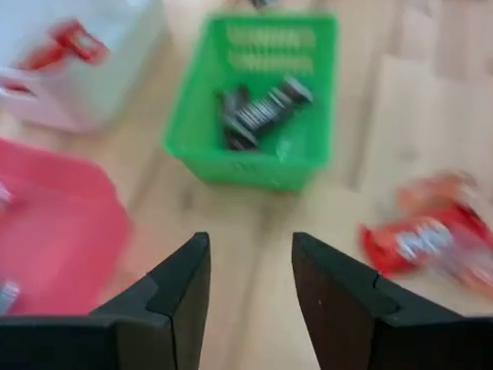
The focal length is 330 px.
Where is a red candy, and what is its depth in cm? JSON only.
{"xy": [402, 243], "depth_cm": 21.8}
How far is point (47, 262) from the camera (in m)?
0.261
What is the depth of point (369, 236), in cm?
22.6
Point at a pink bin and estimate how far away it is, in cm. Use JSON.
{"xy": [52, 248], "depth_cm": 26.6}
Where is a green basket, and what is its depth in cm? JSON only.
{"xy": [258, 49], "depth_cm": 30.8}
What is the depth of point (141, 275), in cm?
24.6
